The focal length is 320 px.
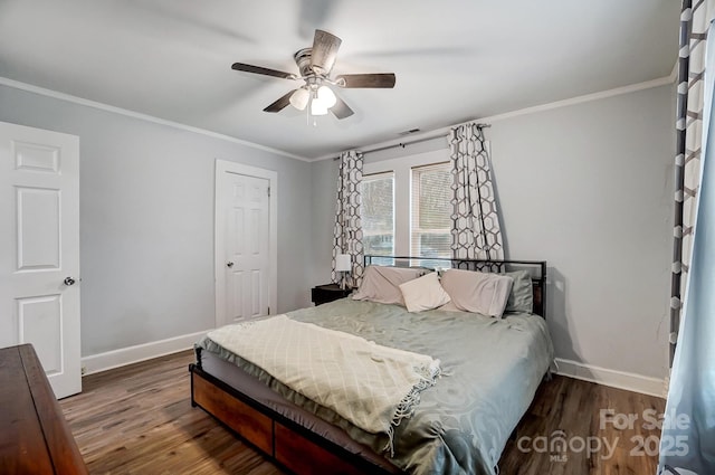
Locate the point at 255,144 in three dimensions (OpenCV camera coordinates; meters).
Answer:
(-1.35, -1.23, 4.18)

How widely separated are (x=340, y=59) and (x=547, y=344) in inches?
106

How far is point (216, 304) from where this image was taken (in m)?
3.81

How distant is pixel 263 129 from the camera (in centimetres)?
359

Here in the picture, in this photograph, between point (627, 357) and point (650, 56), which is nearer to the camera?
point (650, 56)

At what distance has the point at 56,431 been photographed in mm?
866

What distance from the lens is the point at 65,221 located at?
2525 millimetres

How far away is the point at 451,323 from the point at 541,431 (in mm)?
862

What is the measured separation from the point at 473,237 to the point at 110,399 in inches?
137

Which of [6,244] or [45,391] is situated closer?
[45,391]

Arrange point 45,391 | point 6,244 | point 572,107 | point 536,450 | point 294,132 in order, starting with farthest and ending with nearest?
1. point 294,132
2. point 572,107
3. point 6,244
4. point 536,450
5. point 45,391

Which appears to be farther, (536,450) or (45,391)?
(536,450)

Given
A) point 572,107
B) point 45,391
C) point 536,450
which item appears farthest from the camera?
point 572,107

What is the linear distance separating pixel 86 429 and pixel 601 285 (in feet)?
13.3

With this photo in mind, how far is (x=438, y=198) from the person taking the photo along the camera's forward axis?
12.0ft

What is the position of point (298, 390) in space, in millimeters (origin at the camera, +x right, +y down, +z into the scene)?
(-290, 757, 1559)

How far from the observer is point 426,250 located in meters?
3.77

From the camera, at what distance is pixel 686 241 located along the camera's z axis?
1.31 m

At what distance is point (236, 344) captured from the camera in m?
2.02

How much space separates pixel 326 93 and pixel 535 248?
2.39 m

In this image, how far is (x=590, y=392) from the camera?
2.55m

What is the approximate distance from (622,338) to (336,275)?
3.12 meters

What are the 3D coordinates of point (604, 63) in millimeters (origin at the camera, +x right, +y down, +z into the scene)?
(1762, -1241, 2244)
